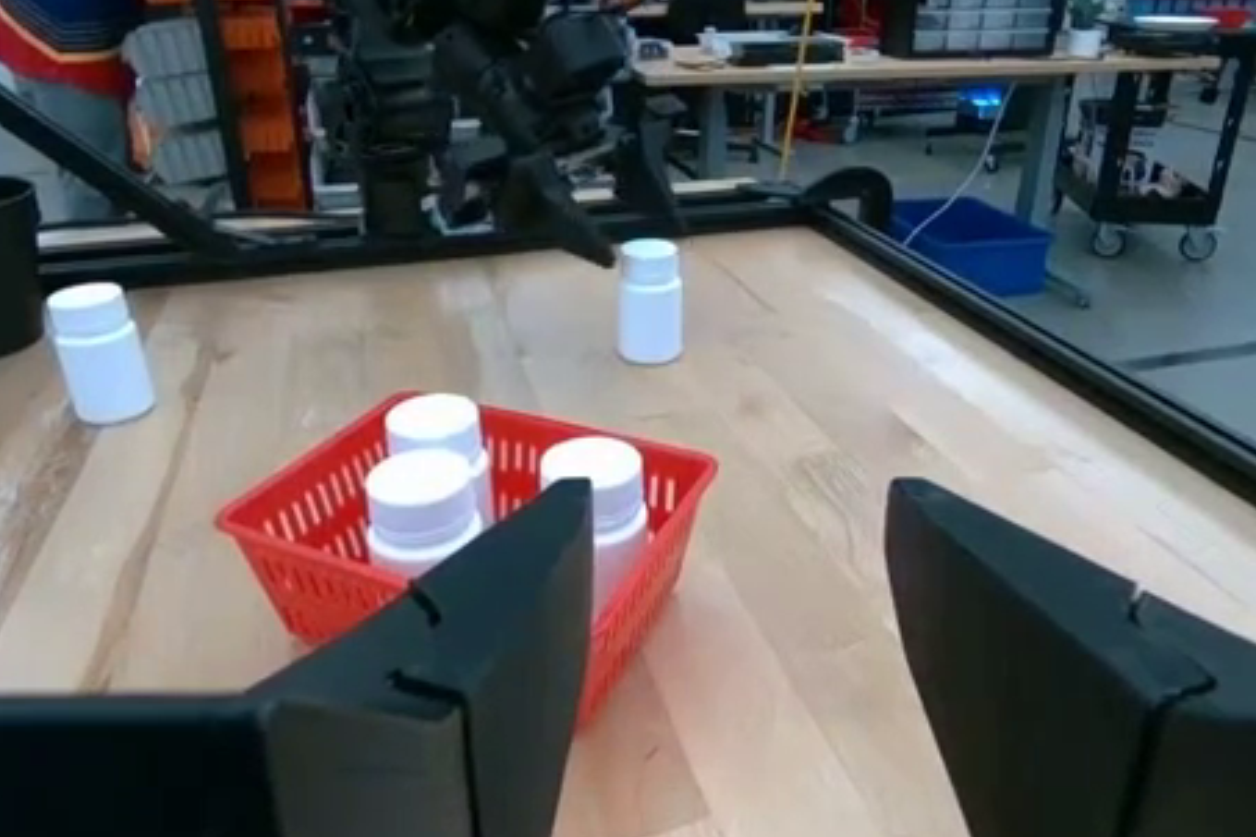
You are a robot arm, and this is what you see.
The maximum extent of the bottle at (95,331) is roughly 8 cm.
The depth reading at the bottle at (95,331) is 46 cm.
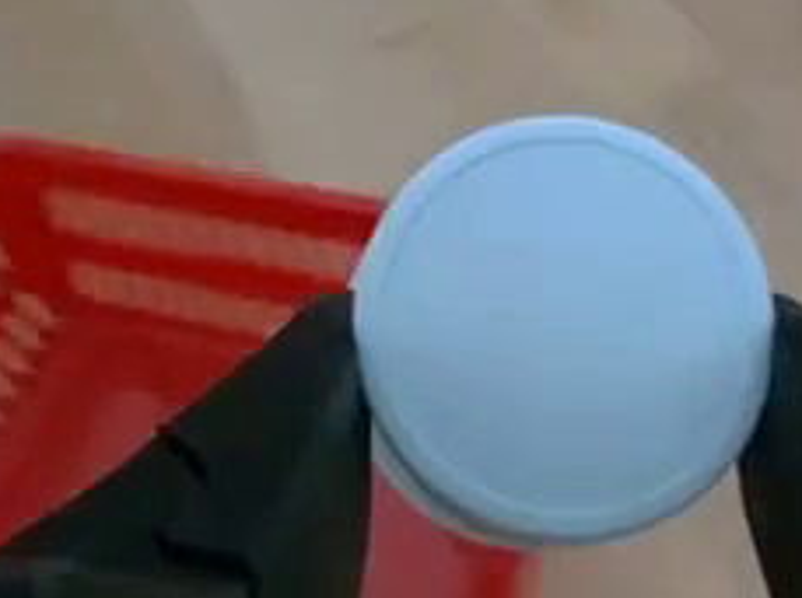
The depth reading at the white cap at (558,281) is 9 cm.
